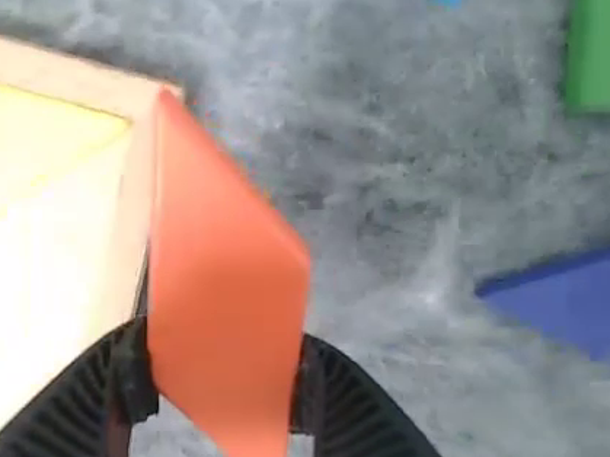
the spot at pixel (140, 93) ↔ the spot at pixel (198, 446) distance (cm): 10
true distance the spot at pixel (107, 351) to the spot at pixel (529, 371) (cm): 11
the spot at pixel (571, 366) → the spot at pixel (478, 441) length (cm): 3
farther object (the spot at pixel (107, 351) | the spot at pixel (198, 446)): spot at pixel (198, 446)
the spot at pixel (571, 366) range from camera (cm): 18
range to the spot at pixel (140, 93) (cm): 15
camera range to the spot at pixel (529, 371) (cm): 18
